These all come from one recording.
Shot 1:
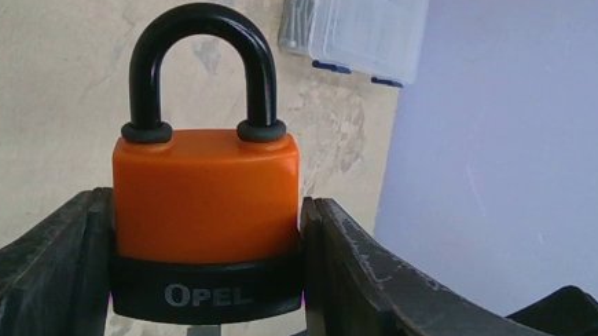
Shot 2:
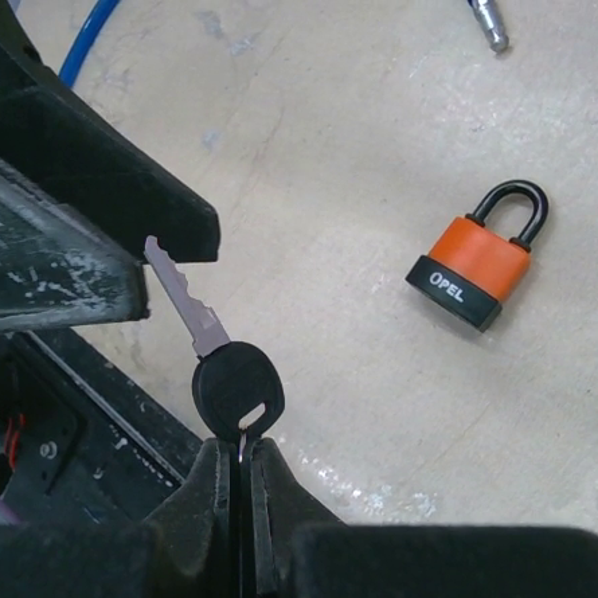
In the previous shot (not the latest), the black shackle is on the left.
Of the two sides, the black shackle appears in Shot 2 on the right.
